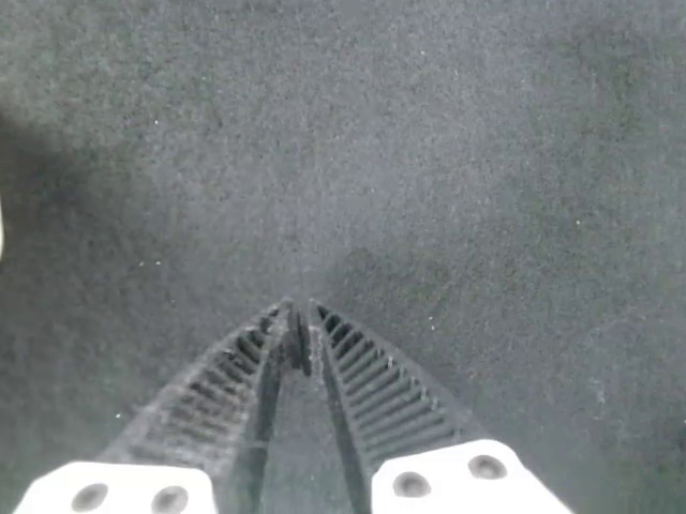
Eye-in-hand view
I want to know how far point x=318, y=211 is from the camera. Report lengths in cm.
=> 15.1 cm
Estimate the distance from the camera to point x=303, y=224. Report lengths in cm.
=> 15.1 cm
How far into the scene is point x=450, y=391, counting from the camera in cm?
=> 15.3 cm
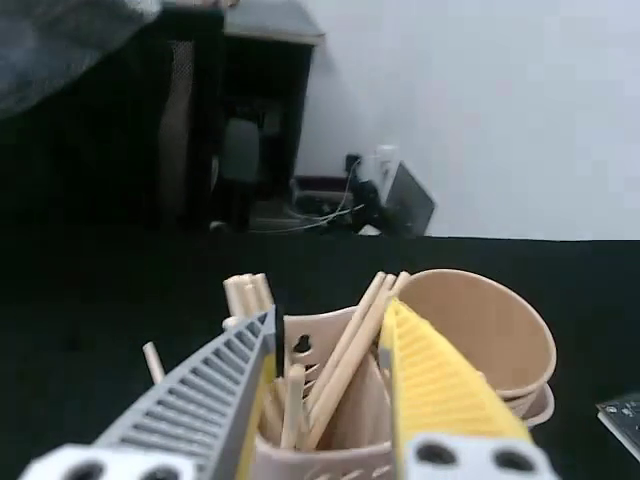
I want to know how far point x=241, y=161 is from the camera. Report lengths in cm.
=> 79.1 cm
Estimate the distance from the camera to point x=510, y=309. Report lengths in cm.
=> 23.1 cm
How far into the scene is point x=453, y=49, counting from the camera in cm?
=> 109.1 cm
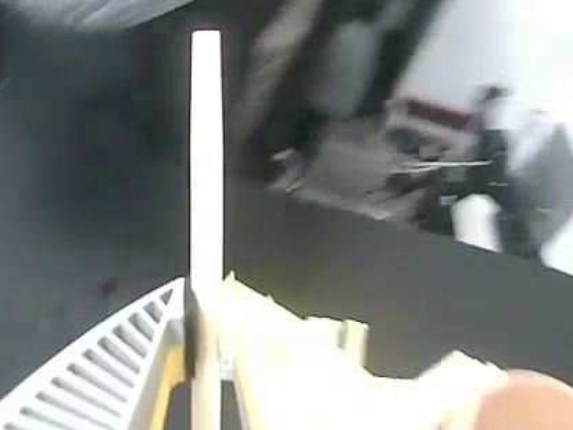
I want to know how far point x=296, y=279 is from the camera. Report lengths in cm.
=> 54.6 cm
Estimate the distance from the camera to point x=468, y=322. Report lengths in cm.
=> 56.7 cm
How far into the scene is point x=565, y=297, counting from the camera in cm?
=> 61.9 cm
